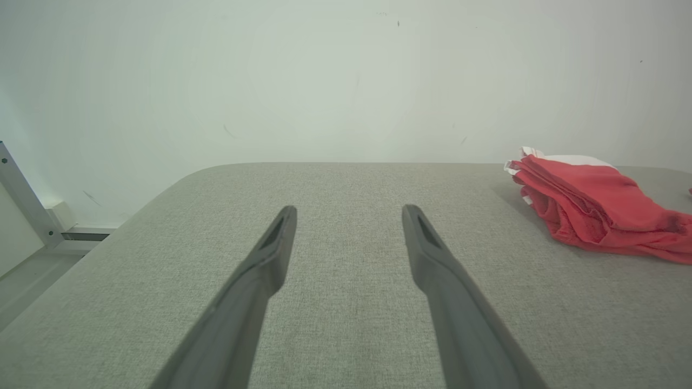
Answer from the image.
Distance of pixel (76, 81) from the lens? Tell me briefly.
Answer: It's about 608 millimeters away.
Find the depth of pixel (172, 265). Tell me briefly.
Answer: Close to 278 millimeters.
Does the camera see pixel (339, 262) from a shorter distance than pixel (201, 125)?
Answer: Yes.
